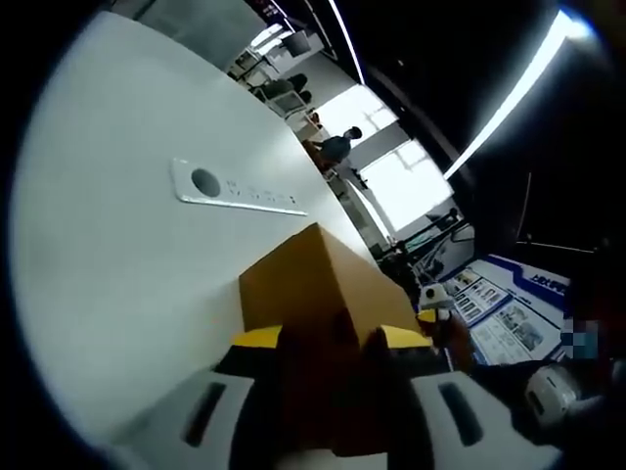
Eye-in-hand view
Which of the spot at column 340, row 299 and the spot at column 263, row 216 is at the greater distance from the camera?
Answer: spot at column 263, row 216
I want to know how far the spot at column 155, row 284 is from the camera. (in cm) Just the number.
Answer: 10.8
The spot at column 178, row 255 is how far from the camera (cm)? Just the number.
Answer: 14.0
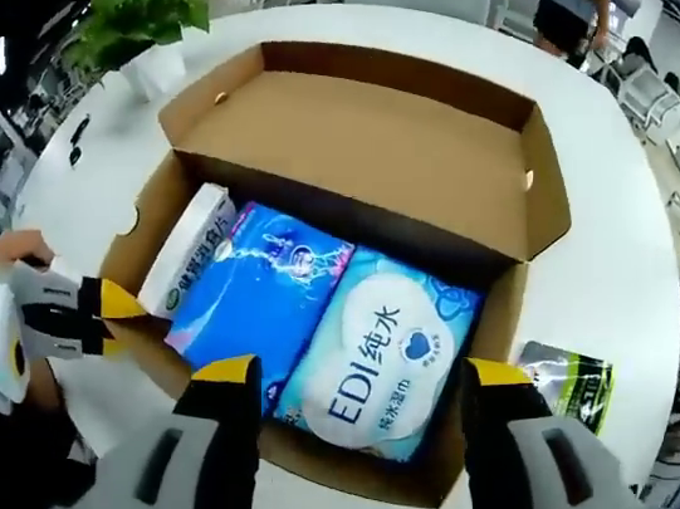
Which of the spot at column 376, row 323 and the spot at column 284, row 38 is at the greater distance from the camera?
Answer: spot at column 284, row 38
I want to know how far the spot at column 493, row 368 is from the camera. (in cm) Just the number.
Answer: 9.4
The spot at column 258, row 238 is how far from the camera (cm)? Just the number.
Answer: 18.7
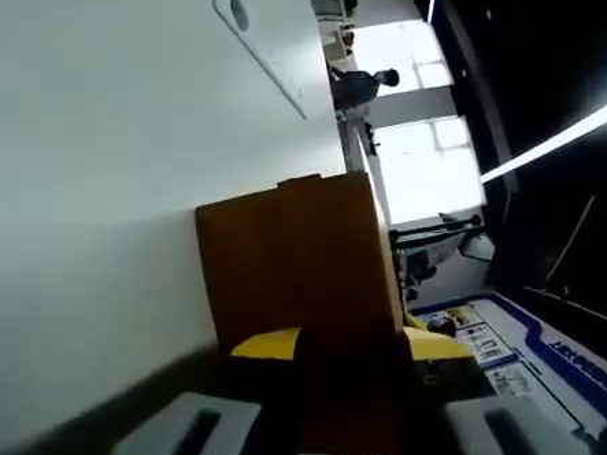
Which of the spot at column 536, row 369 and the spot at column 517, row 191 is at the greater distance from the camera?
Answer: spot at column 517, row 191
I want to know how far the spot at column 380, row 108 is from the camera. (in cm) Just the number.
Answer: 466.0
The spot at column 495, row 343 is how far from the camera (cm)? Just the number.
Answer: 273.5
